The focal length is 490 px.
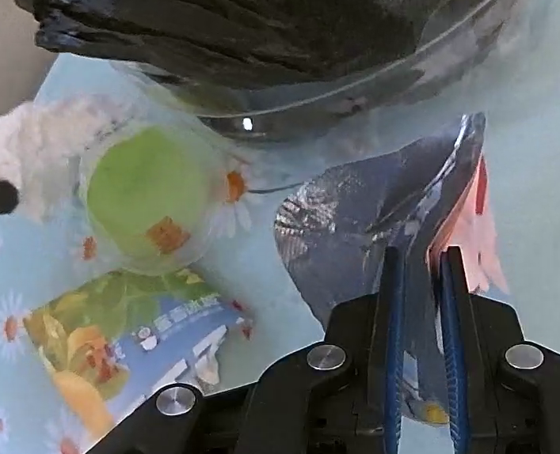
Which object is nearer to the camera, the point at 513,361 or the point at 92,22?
the point at 513,361

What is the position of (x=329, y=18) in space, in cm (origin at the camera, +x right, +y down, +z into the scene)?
(1.2, -5.8, 12.8)

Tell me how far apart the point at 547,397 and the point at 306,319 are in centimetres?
18.6

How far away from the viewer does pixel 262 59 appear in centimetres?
14.1

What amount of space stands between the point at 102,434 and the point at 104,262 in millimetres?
146

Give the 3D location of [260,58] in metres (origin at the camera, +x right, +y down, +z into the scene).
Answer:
(-0.007, -0.050, 0.141)

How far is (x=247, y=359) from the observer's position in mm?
256

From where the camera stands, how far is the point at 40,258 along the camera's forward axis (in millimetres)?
387

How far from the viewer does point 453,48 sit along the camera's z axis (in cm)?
15.6

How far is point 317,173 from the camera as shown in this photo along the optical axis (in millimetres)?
269

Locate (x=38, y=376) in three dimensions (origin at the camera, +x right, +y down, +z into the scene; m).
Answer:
(-0.201, 0.124, 0.348)

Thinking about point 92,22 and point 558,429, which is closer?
point 558,429

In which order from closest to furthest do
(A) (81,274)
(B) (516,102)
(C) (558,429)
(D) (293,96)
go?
(C) (558,429) → (D) (293,96) → (B) (516,102) → (A) (81,274)

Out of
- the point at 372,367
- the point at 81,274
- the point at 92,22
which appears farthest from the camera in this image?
the point at 81,274

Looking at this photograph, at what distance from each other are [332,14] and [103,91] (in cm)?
34.5

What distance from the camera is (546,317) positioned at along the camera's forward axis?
0.611 ft

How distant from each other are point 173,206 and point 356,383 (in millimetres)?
241

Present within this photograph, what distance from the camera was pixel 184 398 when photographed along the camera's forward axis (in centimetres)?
7.6

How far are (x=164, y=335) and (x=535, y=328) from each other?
6.80 inches

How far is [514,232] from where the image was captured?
204mm

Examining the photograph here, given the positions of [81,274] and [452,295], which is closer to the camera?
[452,295]

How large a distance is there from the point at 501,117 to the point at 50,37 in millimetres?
208

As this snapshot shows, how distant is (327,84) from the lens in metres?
0.15
